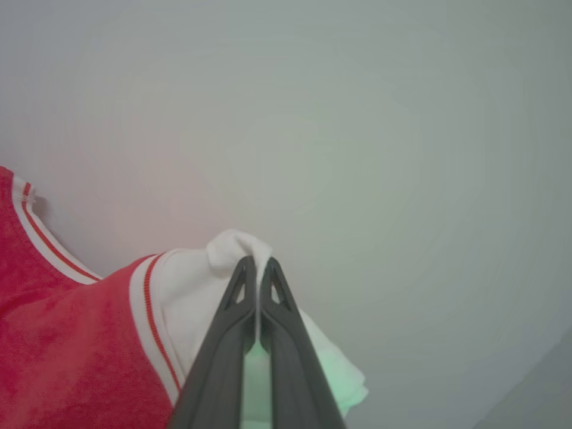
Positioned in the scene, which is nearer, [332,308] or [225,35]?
[225,35]

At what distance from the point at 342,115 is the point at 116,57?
5.17 inches

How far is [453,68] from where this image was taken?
0.15 meters

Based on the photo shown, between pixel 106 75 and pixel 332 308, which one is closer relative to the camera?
pixel 106 75

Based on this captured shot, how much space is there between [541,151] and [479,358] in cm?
14.0

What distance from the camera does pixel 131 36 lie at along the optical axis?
0.15 metres

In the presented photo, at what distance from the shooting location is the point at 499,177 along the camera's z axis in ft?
0.55

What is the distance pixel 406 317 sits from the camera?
0.20m

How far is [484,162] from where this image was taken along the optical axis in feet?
0.54

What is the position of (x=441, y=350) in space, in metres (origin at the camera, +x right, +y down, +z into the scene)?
(0.105, 0.093, 0.212)

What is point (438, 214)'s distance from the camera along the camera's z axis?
0.582 ft

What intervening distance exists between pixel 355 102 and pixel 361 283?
0.366ft

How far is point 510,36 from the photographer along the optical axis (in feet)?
0.48

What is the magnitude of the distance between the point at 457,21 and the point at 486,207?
3.80 inches

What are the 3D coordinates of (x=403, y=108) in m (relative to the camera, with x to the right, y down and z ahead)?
(0.060, -0.054, 0.158)

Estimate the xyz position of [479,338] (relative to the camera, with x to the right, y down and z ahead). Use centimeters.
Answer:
(12.7, 8.1, 20.6)

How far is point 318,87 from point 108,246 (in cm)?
18.0

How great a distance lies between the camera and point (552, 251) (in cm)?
18.0

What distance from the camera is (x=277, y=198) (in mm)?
181

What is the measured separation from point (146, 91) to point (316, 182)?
4.40 inches
